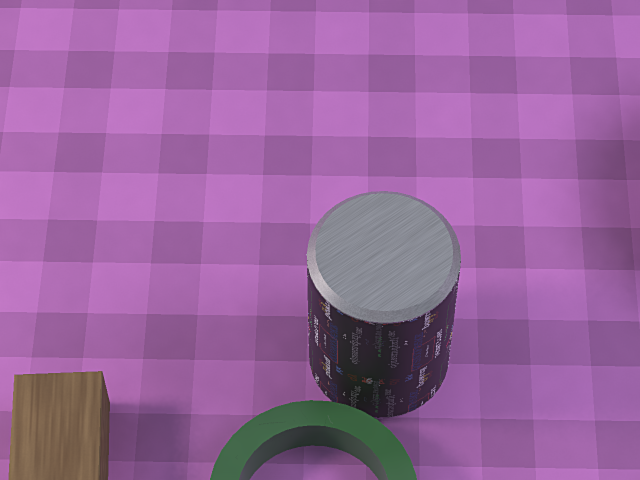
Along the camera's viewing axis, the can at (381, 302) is 824 millimeters out.
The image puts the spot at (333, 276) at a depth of 832 millimeters.
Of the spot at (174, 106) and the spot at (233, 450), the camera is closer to the spot at (233, 450).
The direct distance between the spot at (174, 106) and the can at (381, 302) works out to 251 millimeters.
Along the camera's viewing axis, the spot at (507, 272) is 961 millimeters out.
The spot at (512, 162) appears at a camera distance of 999 millimeters.
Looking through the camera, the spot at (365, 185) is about 991 millimeters away.
